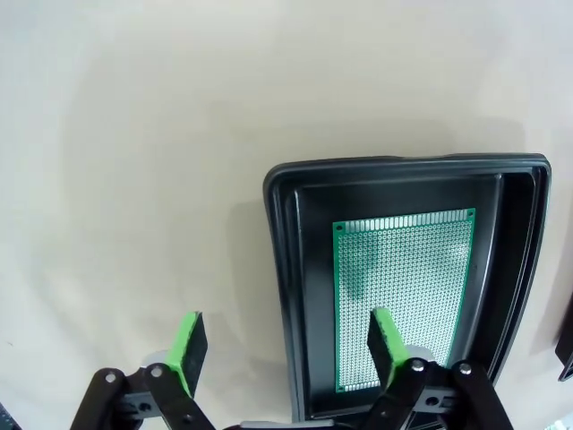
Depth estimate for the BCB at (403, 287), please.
roughly 167 millimetres
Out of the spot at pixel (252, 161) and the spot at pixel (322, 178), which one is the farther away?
the spot at pixel (252, 161)
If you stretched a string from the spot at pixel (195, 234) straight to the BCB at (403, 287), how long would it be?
roughly 113 millimetres
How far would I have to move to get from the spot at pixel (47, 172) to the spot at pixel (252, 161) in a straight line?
roughly 113 millimetres
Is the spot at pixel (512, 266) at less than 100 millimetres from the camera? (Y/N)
N
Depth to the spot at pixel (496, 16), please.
roughly 120 millimetres
